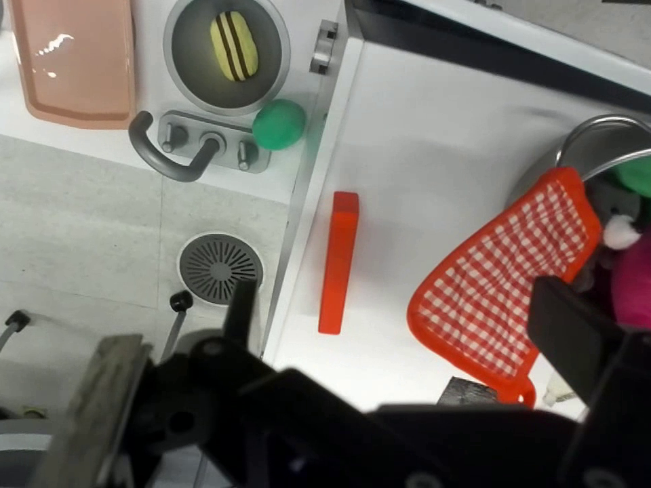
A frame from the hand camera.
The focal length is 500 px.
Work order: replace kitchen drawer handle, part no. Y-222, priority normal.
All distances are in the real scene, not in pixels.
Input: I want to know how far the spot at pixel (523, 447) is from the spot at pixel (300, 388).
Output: 4.0 cm
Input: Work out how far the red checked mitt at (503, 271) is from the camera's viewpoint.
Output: 24.6 cm
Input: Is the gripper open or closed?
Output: It's open.
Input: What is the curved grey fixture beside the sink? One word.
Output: Faucet
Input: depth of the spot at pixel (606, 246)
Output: 28.3 cm
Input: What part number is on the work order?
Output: Y-222
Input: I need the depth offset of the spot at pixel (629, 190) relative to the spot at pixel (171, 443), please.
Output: 16.6 cm
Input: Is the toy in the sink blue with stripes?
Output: No, the striped toy in the sink is yellow.
